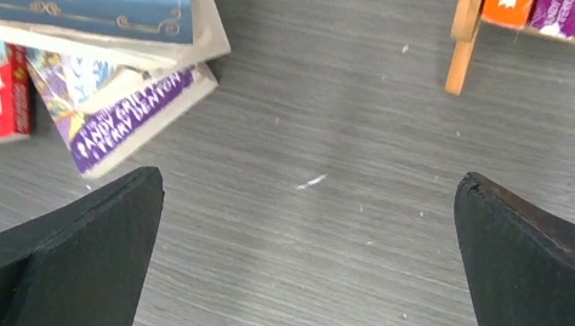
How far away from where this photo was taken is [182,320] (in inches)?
16.17

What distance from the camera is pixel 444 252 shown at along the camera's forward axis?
366 millimetres

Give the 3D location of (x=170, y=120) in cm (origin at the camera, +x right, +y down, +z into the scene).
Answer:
(-9.4, -3.5, 43.0)

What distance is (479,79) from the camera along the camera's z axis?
0.374 metres

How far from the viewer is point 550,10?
0.816 ft

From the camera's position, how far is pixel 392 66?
0.392 m

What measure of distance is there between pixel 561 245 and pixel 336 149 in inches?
12.09

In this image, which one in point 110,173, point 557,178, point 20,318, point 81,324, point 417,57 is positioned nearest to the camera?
point 20,318

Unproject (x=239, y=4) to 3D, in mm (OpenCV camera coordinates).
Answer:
(-40, -134, 434)

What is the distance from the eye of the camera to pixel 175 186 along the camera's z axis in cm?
42.7

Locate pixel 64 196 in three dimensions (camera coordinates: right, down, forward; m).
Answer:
(-0.186, 0.028, 0.453)

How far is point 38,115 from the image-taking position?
47.1 centimetres

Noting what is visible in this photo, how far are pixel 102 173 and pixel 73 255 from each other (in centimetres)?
35.9

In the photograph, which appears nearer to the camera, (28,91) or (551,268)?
(551,268)

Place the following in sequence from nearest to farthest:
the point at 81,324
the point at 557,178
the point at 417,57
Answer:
1. the point at 81,324
2. the point at 557,178
3. the point at 417,57

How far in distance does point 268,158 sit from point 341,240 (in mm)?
84

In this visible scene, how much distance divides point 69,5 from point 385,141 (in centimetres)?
22.9

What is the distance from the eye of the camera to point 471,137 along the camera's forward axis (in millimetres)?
370

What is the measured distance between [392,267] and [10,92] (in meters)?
0.340

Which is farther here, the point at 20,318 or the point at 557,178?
the point at 557,178

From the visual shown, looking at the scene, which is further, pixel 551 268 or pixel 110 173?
pixel 110 173

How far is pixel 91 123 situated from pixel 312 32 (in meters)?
0.193

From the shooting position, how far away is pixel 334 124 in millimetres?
399
